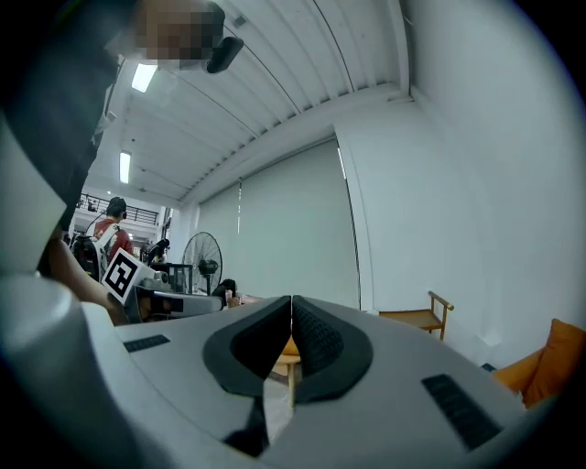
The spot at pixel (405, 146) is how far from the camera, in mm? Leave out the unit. 900
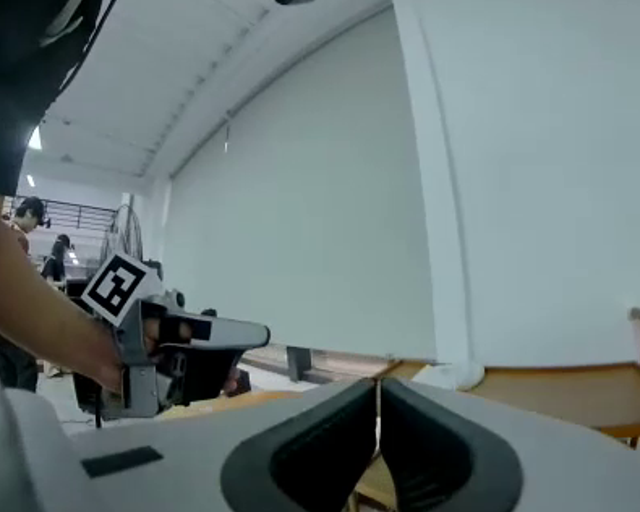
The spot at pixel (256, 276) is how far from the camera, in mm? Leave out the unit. 1463
